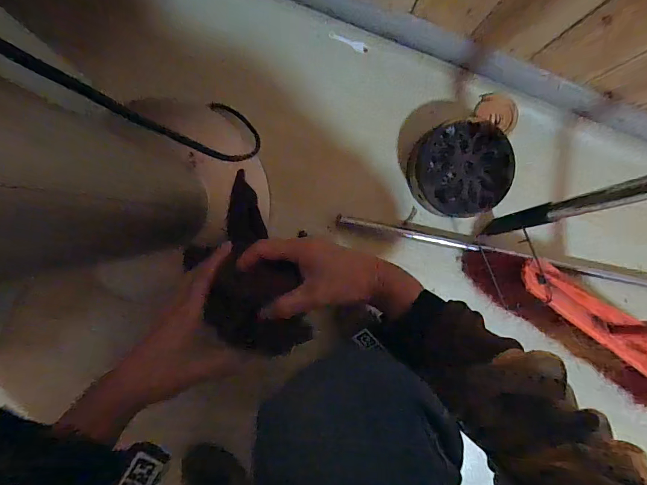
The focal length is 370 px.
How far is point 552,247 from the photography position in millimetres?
603

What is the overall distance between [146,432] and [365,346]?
19.5cm

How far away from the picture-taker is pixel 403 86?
0.571 metres

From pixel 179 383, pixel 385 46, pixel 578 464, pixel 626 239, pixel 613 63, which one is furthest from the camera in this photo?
pixel 626 239

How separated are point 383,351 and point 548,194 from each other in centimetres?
46.5

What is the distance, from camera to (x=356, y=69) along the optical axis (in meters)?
0.579

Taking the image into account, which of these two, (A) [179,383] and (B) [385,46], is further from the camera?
(B) [385,46]

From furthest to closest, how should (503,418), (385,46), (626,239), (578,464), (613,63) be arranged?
(626,239)
(385,46)
(613,63)
(503,418)
(578,464)

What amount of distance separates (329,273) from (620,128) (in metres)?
0.537

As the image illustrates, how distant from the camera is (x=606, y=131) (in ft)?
1.873

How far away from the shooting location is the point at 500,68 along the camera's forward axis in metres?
0.543

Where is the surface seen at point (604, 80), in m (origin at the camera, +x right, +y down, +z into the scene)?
(0.371, -0.213, 0.487)

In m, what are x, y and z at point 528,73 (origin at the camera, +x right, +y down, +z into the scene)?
(0.296, -0.246, 0.536)

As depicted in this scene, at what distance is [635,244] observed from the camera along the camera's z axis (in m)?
0.694

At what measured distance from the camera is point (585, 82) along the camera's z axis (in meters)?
0.503

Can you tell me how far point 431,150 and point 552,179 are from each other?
0.225m

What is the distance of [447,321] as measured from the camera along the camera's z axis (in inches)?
12.42

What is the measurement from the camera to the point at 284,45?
0.586 m

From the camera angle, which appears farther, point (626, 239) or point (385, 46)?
point (626, 239)

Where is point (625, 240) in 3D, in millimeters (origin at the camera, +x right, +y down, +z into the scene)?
(577, -4, 706)

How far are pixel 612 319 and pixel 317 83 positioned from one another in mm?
544

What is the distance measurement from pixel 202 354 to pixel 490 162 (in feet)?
1.501

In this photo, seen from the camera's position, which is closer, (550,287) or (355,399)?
(355,399)
